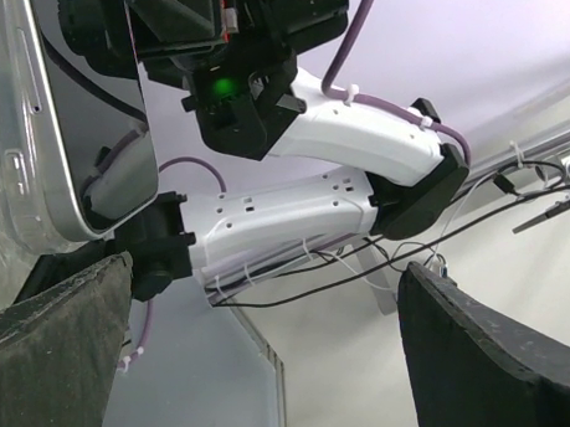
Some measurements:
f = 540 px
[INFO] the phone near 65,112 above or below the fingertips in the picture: above
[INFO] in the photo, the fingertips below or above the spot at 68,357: above
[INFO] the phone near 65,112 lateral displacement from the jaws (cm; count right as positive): -4.8
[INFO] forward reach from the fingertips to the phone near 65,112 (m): 0.018
